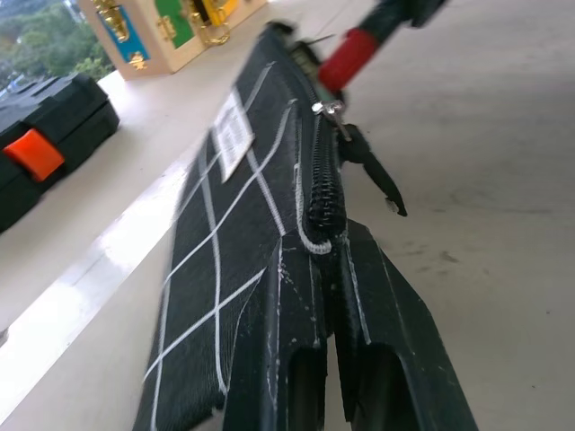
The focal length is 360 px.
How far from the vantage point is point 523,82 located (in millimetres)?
216

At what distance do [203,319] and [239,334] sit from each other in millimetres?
73

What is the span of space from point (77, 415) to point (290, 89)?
0.519 ft

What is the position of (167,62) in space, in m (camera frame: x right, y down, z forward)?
(-0.148, -0.194, 0.443)

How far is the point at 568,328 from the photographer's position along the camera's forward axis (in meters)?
0.116

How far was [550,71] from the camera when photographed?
0.215 metres

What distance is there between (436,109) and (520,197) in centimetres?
8.8

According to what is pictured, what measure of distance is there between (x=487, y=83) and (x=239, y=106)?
16.4 centimetres

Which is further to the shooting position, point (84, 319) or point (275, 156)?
point (84, 319)

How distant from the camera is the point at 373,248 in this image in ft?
0.250

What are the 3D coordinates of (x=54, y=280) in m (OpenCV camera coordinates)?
(-0.144, 0.040, 0.219)

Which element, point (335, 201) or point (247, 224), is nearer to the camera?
point (335, 201)

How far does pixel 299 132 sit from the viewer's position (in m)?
0.113

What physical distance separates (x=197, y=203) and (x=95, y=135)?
21.5 centimetres

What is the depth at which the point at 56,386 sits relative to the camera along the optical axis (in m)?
0.160

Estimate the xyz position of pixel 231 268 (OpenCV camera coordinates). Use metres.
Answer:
(-0.020, 0.019, 0.131)

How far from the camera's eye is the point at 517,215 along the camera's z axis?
152 mm

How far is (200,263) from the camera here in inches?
6.17

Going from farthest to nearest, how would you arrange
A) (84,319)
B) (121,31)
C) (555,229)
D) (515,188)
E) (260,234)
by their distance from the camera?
(121,31) → (84,319) → (515,188) → (555,229) → (260,234)

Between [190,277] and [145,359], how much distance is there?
0.041 meters

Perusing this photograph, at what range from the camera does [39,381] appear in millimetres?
165

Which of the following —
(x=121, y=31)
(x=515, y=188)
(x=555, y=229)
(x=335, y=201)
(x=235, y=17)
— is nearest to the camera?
(x=335, y=201)

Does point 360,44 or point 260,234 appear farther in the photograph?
point 360,44
